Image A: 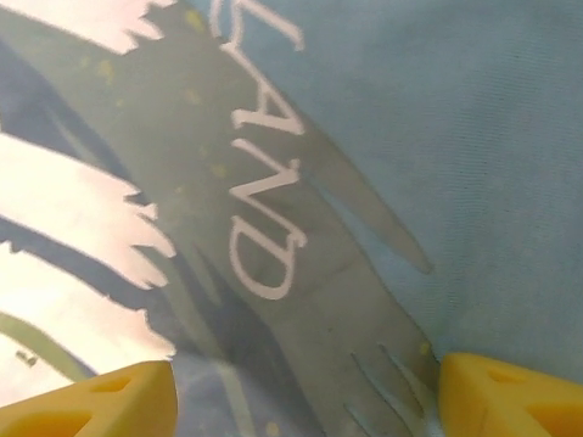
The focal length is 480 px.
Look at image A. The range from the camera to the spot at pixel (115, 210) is 109 millimetres.
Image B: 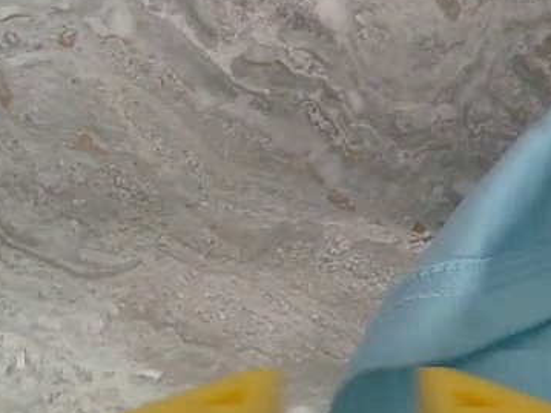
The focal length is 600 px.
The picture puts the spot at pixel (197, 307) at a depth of 219 millimetres.
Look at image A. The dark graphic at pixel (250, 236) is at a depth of 101 millimetres.
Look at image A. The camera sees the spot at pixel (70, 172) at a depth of 110 millimetres.
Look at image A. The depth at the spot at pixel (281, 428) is 107 millimetres.
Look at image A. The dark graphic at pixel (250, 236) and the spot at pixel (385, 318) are 33 millimetres apart.
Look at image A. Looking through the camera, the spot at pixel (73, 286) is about 116 millimetres away.
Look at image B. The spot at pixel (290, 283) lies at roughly 225 millimetres from the camera.
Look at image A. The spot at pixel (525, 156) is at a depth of 85 millimetres.
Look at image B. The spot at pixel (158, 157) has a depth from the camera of 235 millimetres.
